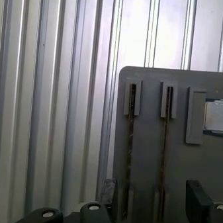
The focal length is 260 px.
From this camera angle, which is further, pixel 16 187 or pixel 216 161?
pixel 16 187

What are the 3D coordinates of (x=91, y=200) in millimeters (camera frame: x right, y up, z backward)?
(-21, -96, -289)

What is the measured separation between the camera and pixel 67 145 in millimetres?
289

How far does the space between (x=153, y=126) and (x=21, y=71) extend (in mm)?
154

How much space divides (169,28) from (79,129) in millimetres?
144

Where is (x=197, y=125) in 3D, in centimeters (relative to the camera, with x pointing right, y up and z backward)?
(8.7, -1.5, -25.9)

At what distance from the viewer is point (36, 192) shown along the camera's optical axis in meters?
0.296

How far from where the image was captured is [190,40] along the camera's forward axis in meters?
0.268

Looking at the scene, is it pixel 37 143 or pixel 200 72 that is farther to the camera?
pixel 37 143

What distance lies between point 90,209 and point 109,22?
0.215m

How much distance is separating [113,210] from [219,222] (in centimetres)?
4.7

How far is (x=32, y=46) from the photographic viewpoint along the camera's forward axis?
28.7 centimetres

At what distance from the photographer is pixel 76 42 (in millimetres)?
282

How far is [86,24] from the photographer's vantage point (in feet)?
0.916

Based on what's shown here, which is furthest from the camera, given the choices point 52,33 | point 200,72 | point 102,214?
point 52,33

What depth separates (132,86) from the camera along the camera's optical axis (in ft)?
0.828

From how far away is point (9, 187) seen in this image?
298 mm

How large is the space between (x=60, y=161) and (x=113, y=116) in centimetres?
7.6

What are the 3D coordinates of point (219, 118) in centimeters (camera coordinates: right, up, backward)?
(10.9, -0.7, -25.6)

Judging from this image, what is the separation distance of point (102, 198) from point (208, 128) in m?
0.172

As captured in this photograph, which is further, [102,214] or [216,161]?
[216,161]

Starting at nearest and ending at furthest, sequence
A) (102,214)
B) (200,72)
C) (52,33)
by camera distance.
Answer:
1. (102,214)
2. (200,72)
3. (52,33)

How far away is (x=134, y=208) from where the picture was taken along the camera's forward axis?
279 millimetres
